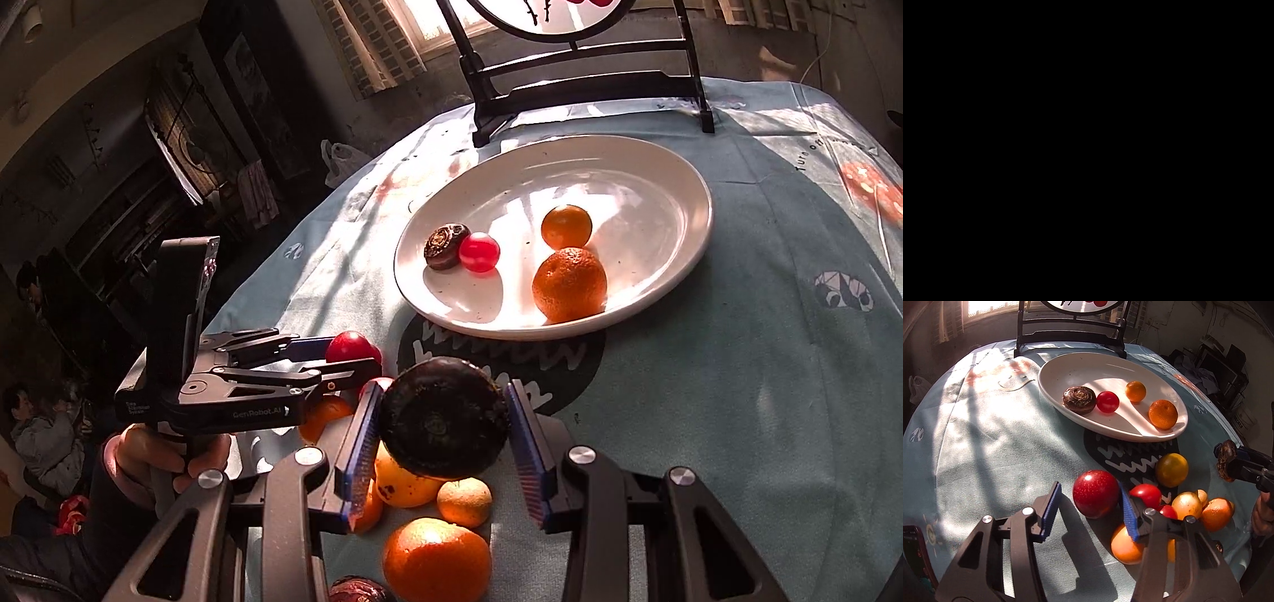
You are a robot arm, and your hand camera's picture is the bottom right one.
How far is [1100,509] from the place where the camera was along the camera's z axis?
0.097 m

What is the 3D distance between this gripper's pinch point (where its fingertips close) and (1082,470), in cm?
1.7

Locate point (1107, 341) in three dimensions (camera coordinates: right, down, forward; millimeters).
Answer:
(70, -379, 401)

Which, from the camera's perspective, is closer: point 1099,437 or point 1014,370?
point 1099,437

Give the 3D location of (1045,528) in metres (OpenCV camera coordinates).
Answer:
(-0.024, 0.046, 0.069)

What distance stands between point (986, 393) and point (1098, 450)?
0.209 metres

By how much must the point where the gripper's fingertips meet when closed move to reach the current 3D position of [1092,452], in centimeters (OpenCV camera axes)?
(0.4, -3.0, 2.7)

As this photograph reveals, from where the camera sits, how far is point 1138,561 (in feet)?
0.242

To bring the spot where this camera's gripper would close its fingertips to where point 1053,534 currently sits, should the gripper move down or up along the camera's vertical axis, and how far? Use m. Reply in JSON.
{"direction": "down", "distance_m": 0.038}

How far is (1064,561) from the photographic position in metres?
0.088

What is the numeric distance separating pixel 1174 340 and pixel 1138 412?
57.53 inches

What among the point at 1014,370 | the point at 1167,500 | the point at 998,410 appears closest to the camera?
the point at 1167,500

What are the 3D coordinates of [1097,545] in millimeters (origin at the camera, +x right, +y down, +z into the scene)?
(8, 84, 101)

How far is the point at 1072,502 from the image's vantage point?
0.121 m

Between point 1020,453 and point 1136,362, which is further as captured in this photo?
point 1136,362

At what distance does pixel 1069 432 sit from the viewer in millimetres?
167

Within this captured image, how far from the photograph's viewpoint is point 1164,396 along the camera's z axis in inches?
9.90

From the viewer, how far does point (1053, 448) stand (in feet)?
0.485

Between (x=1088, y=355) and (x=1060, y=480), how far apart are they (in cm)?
27.8

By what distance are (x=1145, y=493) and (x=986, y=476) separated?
15.4 centimetres

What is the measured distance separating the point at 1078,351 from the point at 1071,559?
0.462m

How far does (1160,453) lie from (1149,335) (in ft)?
4.296

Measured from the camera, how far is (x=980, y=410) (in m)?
0.161

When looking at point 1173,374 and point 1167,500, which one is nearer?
point 1167,500

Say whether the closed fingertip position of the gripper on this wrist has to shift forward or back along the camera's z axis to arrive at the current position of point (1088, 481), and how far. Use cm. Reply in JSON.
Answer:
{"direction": "back", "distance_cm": 2.9}

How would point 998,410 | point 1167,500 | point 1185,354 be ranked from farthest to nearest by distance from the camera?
point 1185,354, point 998,410, point 1167,500

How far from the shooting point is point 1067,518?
0.367 ft
